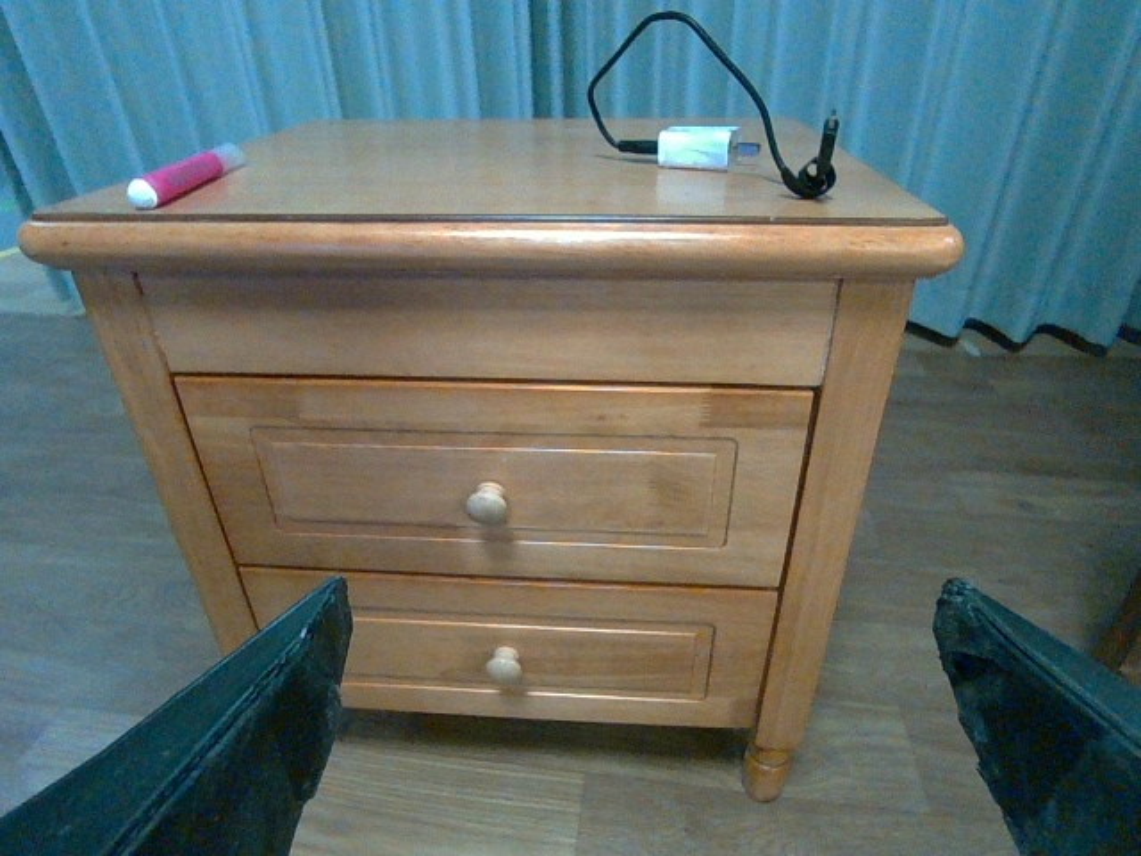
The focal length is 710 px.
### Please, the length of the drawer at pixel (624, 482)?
36.6 cm

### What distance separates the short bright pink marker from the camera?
39.6 cm

